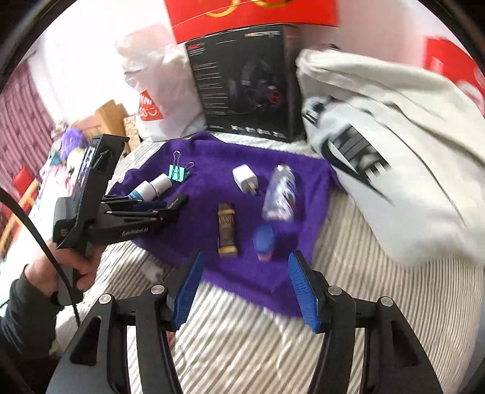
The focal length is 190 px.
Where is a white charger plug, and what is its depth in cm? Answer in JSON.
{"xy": [245, 177], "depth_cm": 25.9}
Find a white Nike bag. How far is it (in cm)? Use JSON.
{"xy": [393, 177], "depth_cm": 14.2}
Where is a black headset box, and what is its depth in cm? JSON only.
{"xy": [245, 70], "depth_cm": 26.5}
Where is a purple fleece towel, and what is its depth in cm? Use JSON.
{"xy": [265, 283], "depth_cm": 18.8}
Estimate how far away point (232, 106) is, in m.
0.341
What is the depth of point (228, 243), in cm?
21.7
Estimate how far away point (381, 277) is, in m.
0.168
